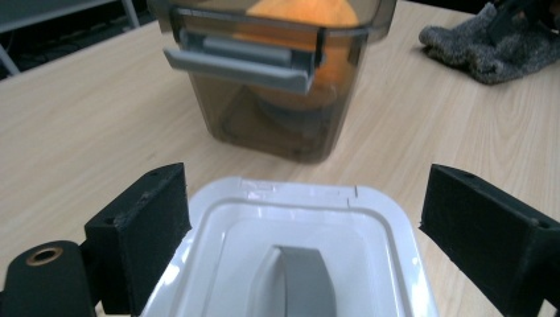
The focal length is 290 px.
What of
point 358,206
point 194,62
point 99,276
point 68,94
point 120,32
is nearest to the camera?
point 99,276

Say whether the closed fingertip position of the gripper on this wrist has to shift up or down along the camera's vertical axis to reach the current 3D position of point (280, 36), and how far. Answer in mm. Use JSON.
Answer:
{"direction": "up", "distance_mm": 78}

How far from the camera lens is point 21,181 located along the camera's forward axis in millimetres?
243

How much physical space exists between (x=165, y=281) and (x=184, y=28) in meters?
0.161

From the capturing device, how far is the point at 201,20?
0.573ft

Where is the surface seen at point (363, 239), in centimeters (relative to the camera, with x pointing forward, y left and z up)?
(19.9, -5.8, -5.6)

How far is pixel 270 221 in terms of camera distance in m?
0.214

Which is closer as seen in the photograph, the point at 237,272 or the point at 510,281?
the point at 510,281

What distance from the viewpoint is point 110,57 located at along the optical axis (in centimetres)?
39.7

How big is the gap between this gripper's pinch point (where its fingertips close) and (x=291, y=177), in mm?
138

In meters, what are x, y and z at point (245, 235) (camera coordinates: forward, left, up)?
(0.207, 0.025, -0.056)

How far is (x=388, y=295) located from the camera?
0.172m

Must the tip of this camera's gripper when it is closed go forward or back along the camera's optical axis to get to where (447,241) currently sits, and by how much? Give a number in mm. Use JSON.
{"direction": "back", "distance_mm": 26}

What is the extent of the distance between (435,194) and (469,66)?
0.369 metres

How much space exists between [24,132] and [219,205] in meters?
0.231

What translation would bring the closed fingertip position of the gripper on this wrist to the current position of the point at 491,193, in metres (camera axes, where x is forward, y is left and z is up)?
(-0.039, -0.046, -0.002)

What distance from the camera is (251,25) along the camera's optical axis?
0.545ft

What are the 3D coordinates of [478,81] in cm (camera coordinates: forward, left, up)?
(36.5, -25.5, 10.0)

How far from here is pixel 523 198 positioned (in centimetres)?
23.9

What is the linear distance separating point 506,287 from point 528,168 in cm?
26.3

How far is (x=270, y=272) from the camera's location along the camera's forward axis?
18.6cm

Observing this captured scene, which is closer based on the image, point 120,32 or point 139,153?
point 139,153

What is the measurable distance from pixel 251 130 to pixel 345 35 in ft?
0.396

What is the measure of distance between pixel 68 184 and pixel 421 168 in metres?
0.311

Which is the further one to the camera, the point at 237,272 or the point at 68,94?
the point at 68,94

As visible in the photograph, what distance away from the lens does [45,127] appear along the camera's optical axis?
0.293m

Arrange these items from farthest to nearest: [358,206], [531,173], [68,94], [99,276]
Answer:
[68,94] → [531,173] → [358,206] → [99,276]
